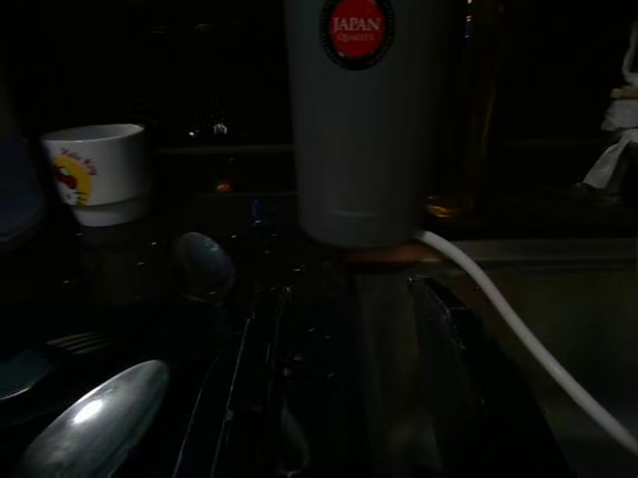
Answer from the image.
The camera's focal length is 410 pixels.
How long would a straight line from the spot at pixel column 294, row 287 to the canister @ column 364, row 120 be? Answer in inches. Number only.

4.8

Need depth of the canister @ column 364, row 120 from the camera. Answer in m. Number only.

0.275

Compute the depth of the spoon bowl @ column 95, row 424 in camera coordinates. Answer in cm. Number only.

15.1

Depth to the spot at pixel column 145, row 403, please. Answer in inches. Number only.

6.4

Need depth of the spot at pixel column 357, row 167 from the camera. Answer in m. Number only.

0.291

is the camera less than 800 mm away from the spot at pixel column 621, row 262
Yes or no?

Yes

